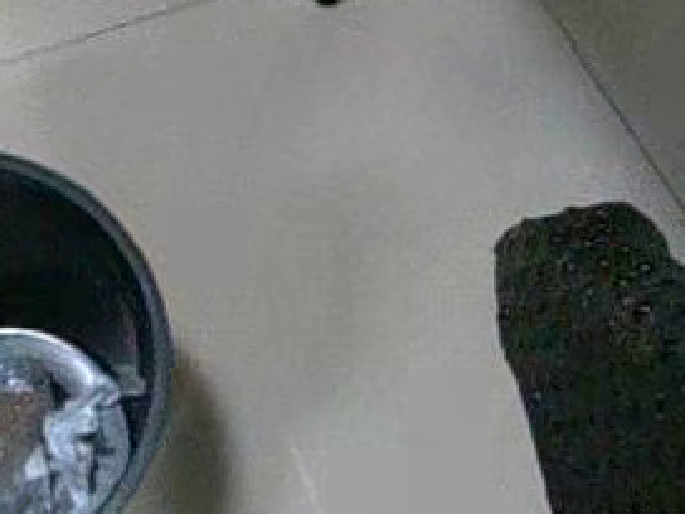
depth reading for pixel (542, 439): 9.9 centimeters
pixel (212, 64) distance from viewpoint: 86.4 centimeters
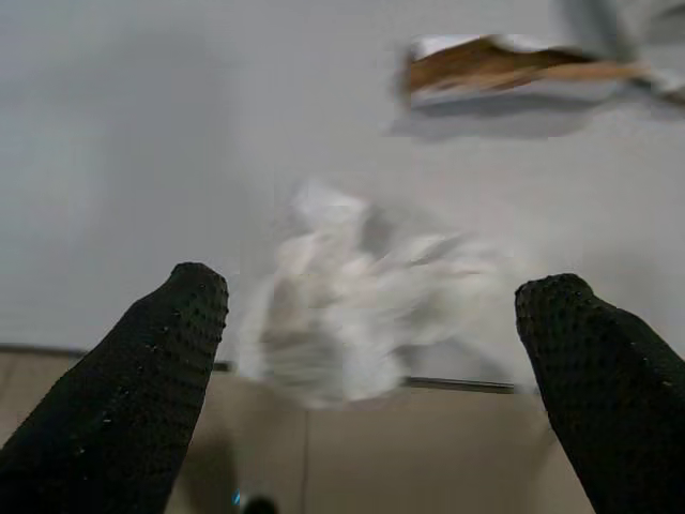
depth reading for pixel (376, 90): 20.7 centimeters
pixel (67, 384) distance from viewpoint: 6.1 centimeters
